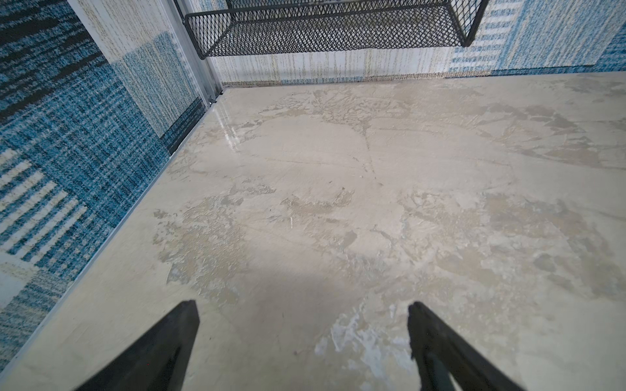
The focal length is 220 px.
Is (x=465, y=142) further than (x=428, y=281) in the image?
Yes

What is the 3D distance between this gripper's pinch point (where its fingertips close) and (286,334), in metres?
0.075

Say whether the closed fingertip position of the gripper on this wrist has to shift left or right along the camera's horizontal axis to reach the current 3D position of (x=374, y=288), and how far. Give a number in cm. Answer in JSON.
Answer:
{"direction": "right", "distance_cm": 5.6}

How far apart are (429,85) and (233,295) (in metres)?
0.374

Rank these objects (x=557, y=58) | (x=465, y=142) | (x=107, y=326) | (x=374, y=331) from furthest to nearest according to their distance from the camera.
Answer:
(x=557, y=58)
(x=465, y=142)
(x=107, y=326)
(x=374, y=331)

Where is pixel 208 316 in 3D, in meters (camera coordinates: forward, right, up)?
(0.168, -0.070, -0.091)

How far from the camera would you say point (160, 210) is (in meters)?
0.243

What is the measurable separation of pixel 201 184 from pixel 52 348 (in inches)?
6.65

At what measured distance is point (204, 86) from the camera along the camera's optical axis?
0.439 metres

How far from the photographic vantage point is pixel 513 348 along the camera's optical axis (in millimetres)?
133

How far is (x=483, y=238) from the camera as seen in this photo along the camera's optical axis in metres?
0.178

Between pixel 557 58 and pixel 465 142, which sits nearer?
pixel 465 142

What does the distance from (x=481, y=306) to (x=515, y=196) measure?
10.9 cm

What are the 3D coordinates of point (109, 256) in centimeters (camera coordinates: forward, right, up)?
(21.4, -18.6, -6.2)

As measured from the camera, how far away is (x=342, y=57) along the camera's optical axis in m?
0.383

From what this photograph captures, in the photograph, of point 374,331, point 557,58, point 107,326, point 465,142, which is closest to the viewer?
point 374,331

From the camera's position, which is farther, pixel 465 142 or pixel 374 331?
pixel 465 142

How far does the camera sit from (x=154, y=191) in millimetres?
263

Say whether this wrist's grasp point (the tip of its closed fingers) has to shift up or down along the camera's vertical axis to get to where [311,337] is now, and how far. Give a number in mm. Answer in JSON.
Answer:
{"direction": "down", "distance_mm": 45}

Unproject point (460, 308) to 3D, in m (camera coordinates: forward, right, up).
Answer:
(0.150, 0.109, -0.077)

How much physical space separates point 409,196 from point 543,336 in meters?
0.118

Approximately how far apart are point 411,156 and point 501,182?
82 millimetres

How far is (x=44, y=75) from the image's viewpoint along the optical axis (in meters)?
0.222

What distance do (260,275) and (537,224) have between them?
0.231 m

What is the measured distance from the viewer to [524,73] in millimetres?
343

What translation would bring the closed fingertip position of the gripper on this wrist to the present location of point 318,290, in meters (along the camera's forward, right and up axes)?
(0.075, 0.015, -0.023)

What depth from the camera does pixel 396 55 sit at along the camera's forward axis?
1.200 ft
